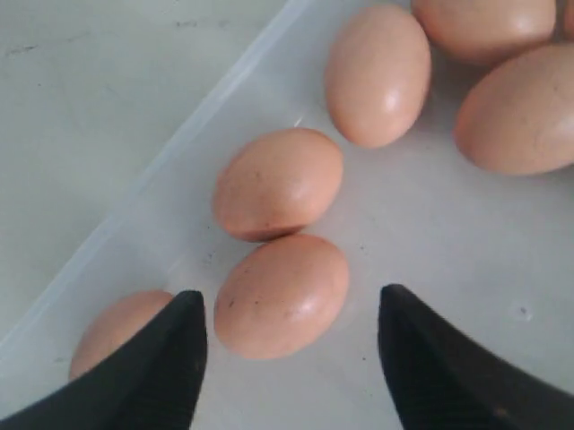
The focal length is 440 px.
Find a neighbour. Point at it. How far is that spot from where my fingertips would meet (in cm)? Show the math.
Where the fingertips would meet: pixel (291, 321), depth ~ 12.0 cm
Neighbour: pixel (279, 184), depth ~ 16.4 cm
Ahead = object depth - fingertip depth = 16.4 - 12.0 = 4.4 cm
Right of the fingertips ~ -0.4 cm
Down from the fingertips ~ -3.9 cm
Straight-line distance = sqrt(ahead**2 + right**2 + down**2) = sqrt(4.4**2 + (-0.4)**2 + (-3.9)**2) = 5.9 cm
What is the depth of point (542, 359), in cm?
16.4
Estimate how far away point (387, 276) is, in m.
0.187
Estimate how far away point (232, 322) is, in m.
0.151
